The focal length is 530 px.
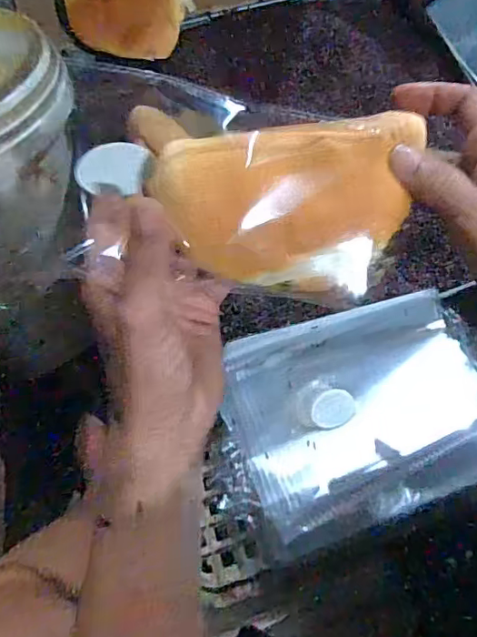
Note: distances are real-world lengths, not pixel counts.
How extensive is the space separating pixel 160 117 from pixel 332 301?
14.05 inches

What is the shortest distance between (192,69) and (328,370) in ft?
1.263

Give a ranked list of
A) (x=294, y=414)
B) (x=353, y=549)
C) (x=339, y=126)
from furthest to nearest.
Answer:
1. (x=294, y=414)
2. (x=353, y=549)
3. (x=339, y=126)

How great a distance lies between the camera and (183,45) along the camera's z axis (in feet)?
2.014

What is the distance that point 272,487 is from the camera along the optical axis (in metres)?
0.472

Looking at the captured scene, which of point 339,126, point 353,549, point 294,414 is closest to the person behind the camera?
point 339,126

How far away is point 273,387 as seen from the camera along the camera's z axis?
0.499 metres

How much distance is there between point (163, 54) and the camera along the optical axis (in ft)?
1.967

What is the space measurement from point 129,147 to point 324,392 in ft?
0.993

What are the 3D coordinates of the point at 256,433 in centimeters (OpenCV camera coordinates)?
(1.9, 9.8, 49.0)

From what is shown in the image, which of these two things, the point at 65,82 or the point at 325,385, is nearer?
the point at 325,385

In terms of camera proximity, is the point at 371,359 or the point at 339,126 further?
the point at 371,359

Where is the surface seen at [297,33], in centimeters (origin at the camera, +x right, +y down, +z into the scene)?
(7.2, -35.2, 61.1)

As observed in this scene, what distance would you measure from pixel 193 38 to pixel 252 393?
42.9 centimetres

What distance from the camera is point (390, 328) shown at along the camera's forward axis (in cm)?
49.3

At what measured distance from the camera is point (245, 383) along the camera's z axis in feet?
1.638

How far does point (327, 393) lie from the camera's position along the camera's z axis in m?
0.494

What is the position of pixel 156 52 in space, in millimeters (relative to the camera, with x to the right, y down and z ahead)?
(-95, -310, 597)

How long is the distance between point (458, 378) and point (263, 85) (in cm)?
39.3

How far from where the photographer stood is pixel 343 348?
49.8 centimetres

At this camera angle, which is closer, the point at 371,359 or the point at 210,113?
the point at 371,359

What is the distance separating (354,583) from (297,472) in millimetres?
90

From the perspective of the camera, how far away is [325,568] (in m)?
0.446
